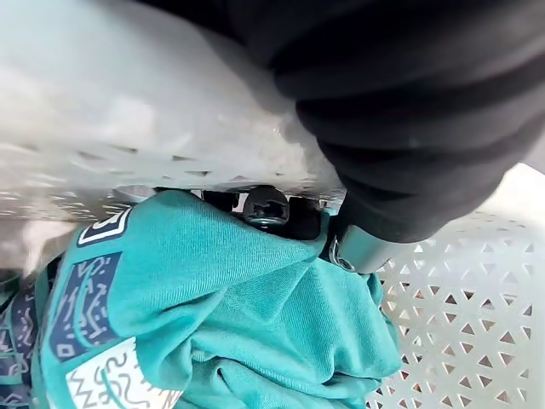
Distance of the spot at (351, 222) from the lens, in centimeters?
Maybe 8.4 centimetres.
Distance of the spot at (154, 220) from the lens, in centimeters?
Maybe 8.8 centimetres.
Distance of the spot at (261, 231) from the lens, in centimeters?
Maybe 8.7 centimetres.
Distance of the spot at (67, 164) from the lens, in centimeters?
Maybe 7.9 centimetres.
